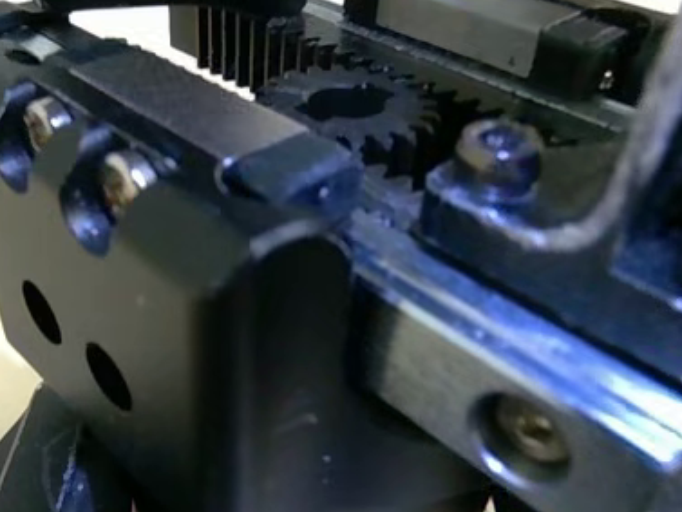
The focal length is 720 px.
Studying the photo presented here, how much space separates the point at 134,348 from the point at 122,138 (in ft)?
0.055

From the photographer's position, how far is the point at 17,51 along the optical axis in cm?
6.4

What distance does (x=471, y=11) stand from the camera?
2.88 inches

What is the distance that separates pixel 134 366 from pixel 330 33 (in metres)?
0.043

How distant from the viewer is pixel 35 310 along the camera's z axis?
63mm

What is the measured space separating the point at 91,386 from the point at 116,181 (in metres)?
0.019

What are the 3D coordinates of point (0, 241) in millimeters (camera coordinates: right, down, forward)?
(-31, -1, 62)

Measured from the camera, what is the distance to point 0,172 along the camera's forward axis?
5.8cm

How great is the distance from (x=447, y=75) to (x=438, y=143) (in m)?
0.011

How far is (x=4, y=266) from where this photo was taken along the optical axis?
0.063 meters

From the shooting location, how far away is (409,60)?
7.4cm

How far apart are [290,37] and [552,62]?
0.026 meters

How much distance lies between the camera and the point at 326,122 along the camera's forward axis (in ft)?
0.210

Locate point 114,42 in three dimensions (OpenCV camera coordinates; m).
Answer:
(-0.021, -0.020, 0.065)

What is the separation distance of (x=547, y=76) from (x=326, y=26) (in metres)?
0.024

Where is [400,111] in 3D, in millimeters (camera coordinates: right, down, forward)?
(5, -12, 64)

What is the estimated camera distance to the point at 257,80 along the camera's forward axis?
81mm

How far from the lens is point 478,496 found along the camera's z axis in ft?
0.256
